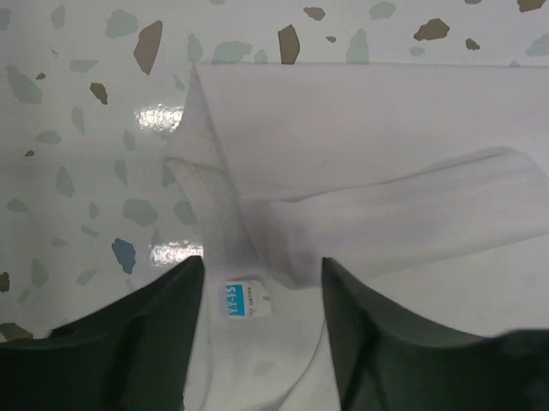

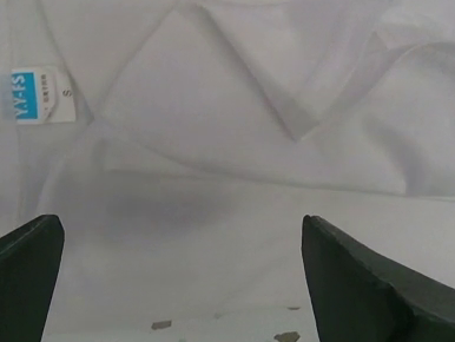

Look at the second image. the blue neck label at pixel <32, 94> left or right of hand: Left.
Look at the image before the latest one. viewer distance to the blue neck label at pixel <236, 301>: 8.0 inches.
